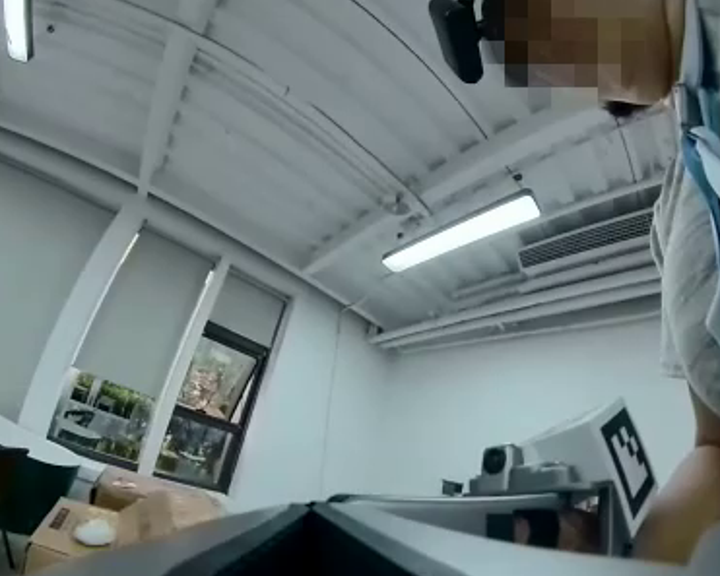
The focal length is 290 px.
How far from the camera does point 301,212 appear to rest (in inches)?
99.05

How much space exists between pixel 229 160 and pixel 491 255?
7.285ft

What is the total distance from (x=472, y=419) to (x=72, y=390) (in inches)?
143.09

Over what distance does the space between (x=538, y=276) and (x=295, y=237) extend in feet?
6.954

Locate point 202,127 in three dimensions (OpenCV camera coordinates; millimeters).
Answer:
(-1056, -1220, 1878)

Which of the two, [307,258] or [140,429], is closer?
[140,429]

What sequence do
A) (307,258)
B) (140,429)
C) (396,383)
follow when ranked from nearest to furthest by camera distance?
1. (140,429)
2. (307,258)
3. (396,383)

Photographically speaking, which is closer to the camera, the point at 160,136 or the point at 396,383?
the point at 160,136

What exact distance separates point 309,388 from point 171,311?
156.1cm

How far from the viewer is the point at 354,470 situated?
9.243 feet

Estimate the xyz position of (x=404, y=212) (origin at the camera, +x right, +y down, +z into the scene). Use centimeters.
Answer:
(27.6, -46.7, 185.9)

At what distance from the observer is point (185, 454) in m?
2.054

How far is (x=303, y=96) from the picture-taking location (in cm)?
166.2

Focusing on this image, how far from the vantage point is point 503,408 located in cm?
242.4

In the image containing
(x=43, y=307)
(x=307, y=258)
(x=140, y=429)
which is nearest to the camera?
(x=43, y=307)

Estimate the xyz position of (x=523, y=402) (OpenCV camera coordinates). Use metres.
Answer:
(1.470, 0.926, 2.346)

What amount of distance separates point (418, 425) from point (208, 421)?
85.62 inches

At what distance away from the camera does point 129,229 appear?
209.5cm

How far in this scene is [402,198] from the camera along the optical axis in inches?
72.28

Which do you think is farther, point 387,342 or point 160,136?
point 387,342

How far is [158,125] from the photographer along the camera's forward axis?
165.2cm

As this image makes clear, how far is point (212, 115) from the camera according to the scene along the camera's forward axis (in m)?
1.794

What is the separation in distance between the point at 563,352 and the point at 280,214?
2736 mm
